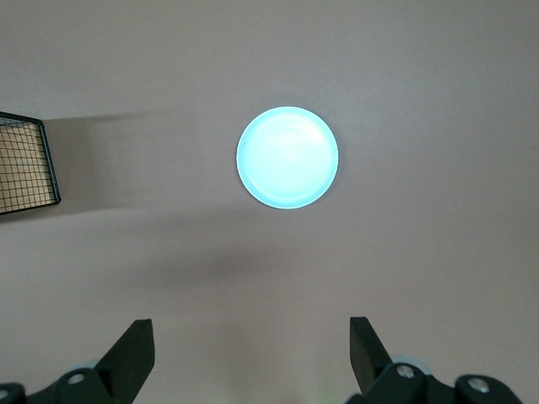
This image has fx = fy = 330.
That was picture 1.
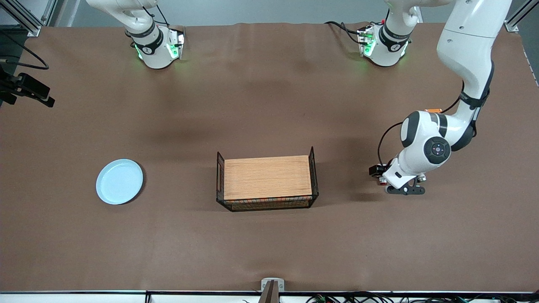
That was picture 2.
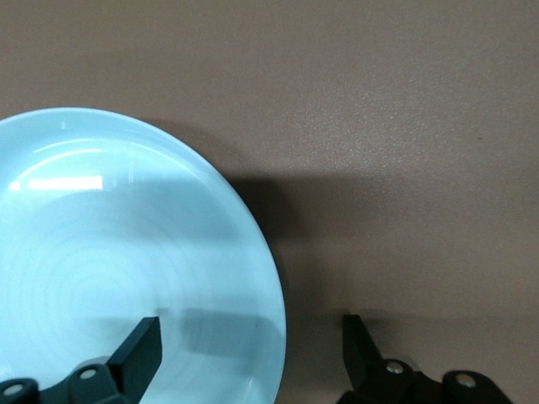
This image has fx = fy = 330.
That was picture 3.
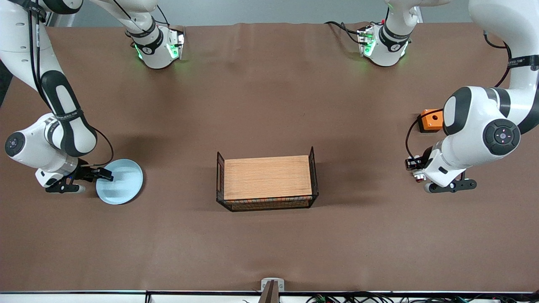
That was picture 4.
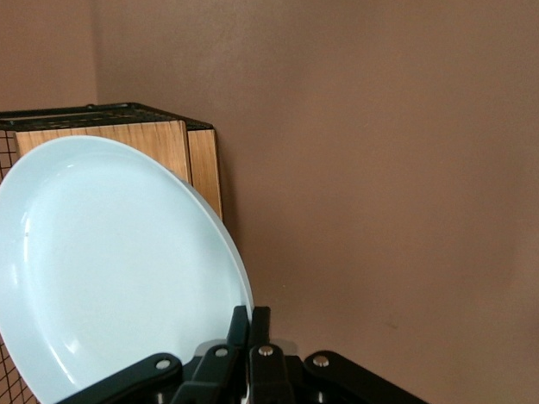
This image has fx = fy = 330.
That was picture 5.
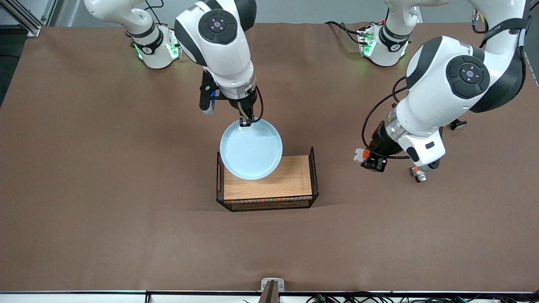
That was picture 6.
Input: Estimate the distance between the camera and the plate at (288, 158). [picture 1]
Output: Approx. 24.4 inches
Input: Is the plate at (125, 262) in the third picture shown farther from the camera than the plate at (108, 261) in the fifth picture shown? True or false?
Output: False
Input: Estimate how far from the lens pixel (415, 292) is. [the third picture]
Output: Approx. 5.7 inches
